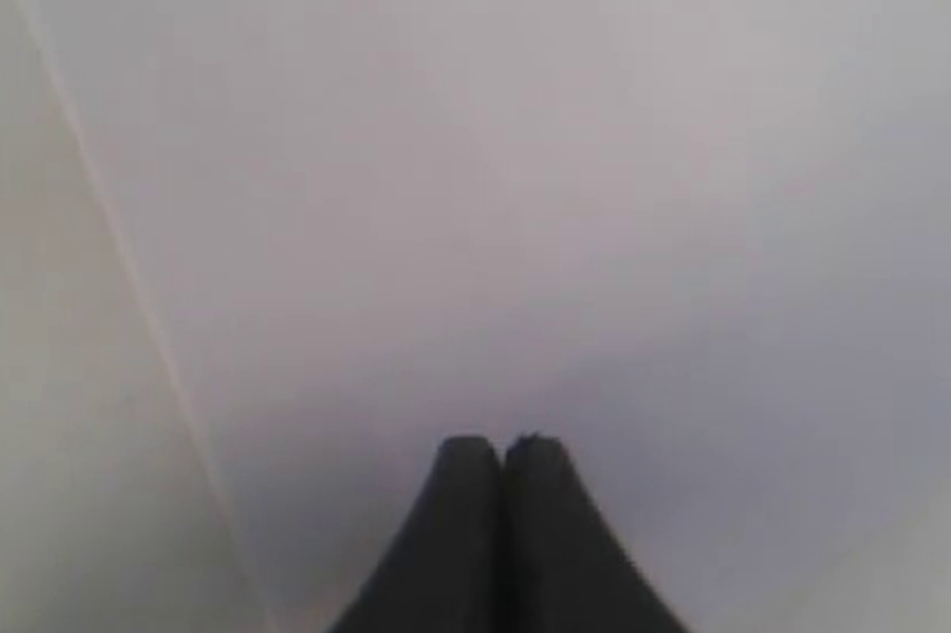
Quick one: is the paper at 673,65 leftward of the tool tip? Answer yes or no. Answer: No
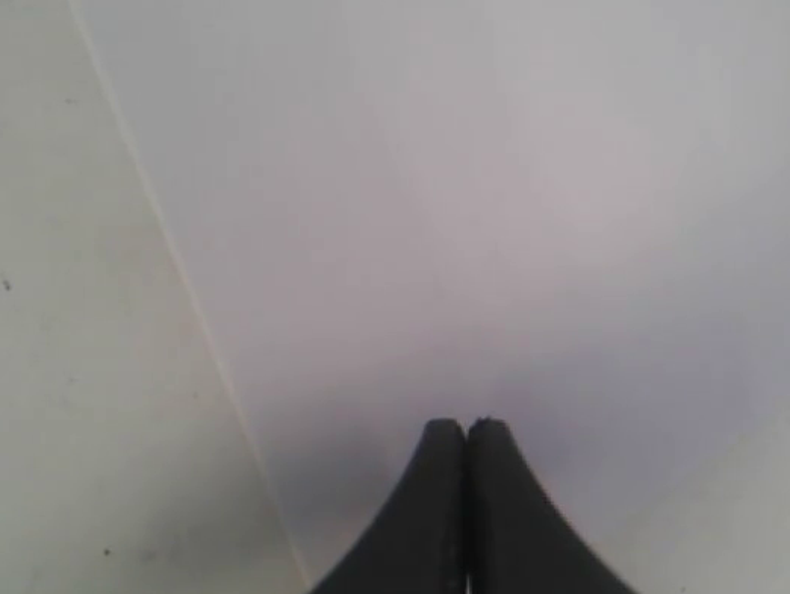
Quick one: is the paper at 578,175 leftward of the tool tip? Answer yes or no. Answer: No
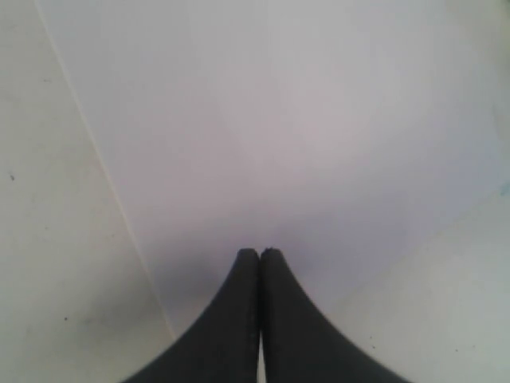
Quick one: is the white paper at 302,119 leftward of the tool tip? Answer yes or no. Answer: No
